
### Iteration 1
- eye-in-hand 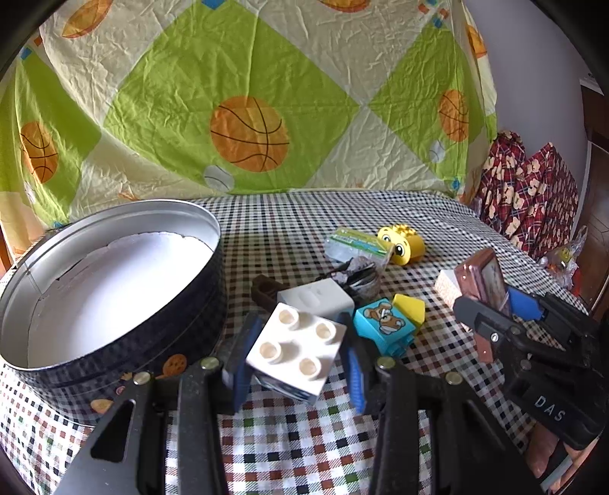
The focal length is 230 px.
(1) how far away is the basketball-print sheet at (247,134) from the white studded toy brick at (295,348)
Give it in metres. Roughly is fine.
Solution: 0.42 m
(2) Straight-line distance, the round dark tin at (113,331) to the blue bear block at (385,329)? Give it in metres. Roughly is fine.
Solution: 0.23 m
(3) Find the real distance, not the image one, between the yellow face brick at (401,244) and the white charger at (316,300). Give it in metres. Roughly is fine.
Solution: 0.16 m

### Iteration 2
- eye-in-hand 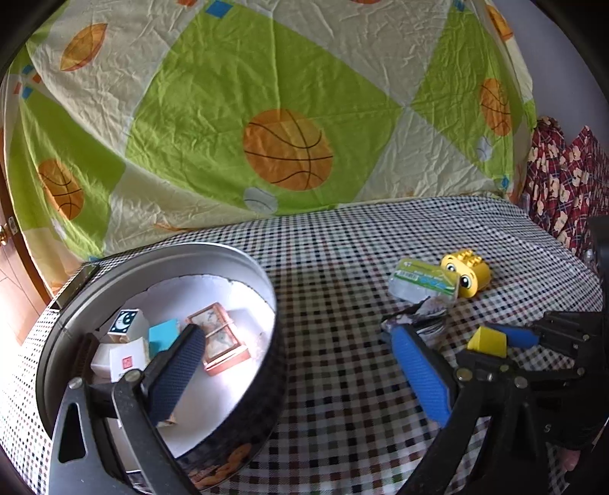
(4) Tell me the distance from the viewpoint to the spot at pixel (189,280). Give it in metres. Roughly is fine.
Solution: 0.28 m
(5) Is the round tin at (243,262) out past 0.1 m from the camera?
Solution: yes
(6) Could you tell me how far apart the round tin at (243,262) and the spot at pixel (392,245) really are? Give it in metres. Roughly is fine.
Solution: 0.22 m
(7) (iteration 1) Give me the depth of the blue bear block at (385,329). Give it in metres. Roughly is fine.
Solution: 0.15 m
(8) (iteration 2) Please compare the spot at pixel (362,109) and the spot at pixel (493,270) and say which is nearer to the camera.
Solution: the spot at pixel (493,270)

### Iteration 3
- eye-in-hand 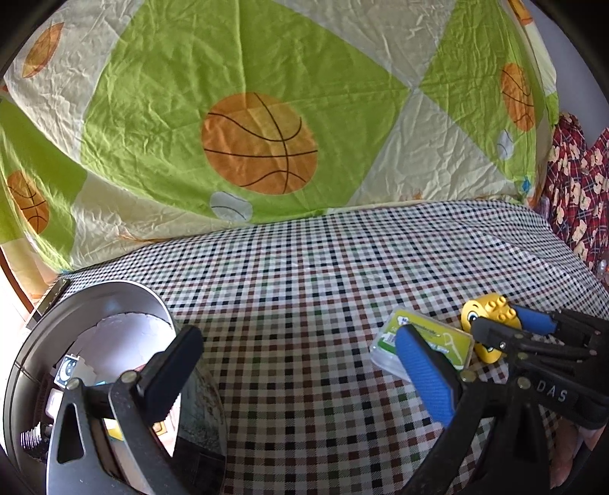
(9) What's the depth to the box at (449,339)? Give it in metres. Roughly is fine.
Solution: 0.14 m
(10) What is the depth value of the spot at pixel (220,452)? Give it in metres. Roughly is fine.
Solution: 0.11 m
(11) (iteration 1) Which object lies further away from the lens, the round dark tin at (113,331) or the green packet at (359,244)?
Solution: the green packet
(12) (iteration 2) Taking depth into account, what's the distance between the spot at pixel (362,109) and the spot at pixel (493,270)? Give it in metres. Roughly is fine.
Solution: 0.34 m
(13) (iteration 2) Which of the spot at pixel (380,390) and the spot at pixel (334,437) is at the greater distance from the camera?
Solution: the spot at pixel (380,390)
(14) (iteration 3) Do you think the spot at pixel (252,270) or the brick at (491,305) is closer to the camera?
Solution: the brick at (491,305)
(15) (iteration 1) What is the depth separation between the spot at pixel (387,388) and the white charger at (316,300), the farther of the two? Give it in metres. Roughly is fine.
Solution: 0.10 m
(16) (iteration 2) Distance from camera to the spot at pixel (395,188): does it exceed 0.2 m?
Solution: yes
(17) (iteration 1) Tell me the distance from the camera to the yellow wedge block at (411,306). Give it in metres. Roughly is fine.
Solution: 0.18 m
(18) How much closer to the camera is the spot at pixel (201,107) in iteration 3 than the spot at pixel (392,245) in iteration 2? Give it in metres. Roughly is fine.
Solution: 0.09 m
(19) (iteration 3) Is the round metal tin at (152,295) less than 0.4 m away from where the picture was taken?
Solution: yes
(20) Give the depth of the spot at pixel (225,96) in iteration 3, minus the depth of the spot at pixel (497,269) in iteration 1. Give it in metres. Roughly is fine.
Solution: 0.11 m
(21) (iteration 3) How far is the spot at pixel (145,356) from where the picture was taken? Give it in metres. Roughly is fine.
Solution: 0.18 m
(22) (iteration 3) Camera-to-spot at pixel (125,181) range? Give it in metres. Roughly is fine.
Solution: 0.28 m
